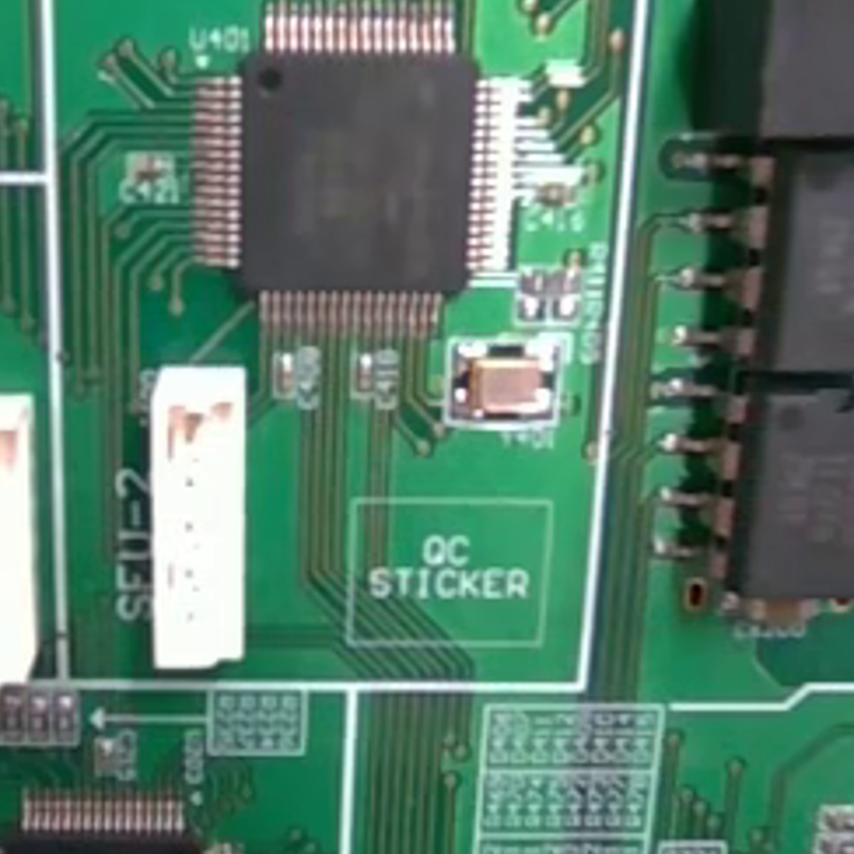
Report the longest visible dimension of the white connector located at (194, 425).
Answer: 13 millimeters
camera to the white connector located at (194, 425) distance pls
1. 31 millimeters
2. 60 millimeters
Answer: 2
